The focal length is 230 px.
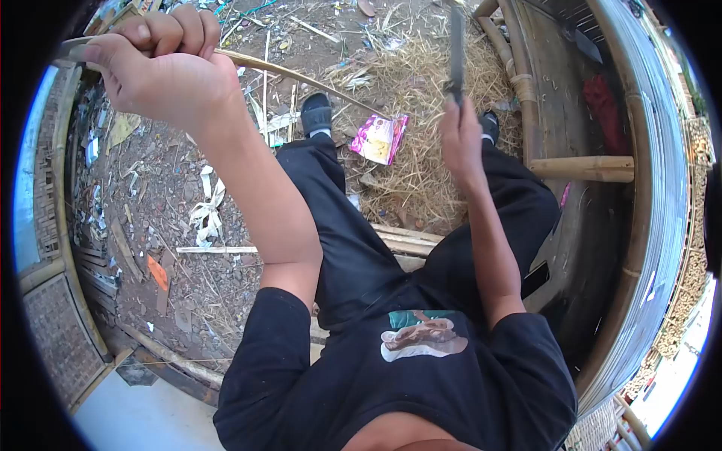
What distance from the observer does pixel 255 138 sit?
0.16 meters

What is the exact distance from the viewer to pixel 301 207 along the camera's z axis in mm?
254

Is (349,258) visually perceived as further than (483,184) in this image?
Yes

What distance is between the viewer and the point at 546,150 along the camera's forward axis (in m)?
0.55

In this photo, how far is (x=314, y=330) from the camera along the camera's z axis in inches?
22.28

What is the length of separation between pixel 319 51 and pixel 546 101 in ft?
2.86

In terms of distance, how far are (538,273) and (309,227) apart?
2.313 ft

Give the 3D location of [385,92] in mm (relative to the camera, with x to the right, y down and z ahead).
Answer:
(58, -482, 763)

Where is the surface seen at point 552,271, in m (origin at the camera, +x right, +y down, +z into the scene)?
(0.639, 0.174, 0.605)

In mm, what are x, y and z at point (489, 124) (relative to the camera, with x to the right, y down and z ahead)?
(447, -360, 720)

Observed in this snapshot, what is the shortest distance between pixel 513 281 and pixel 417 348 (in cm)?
20.0

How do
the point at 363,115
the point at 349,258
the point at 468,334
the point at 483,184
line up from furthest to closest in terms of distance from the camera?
the point at 363,115, the point at 349,258, the point at 483,184, the point at 468,334

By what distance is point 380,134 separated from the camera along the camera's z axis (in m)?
0.78

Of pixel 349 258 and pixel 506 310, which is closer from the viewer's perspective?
pixel 506 310

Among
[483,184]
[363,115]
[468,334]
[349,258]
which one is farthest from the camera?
[363,115]

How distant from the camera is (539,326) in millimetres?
228

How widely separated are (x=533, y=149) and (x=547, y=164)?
97mm

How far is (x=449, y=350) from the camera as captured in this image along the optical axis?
0.774 ft

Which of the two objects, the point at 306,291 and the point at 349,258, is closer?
the point at 306,291

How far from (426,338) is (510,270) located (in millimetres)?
178

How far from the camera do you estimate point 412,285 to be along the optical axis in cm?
41.9

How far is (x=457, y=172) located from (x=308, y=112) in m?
0.57

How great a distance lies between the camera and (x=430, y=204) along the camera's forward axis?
2.697ft
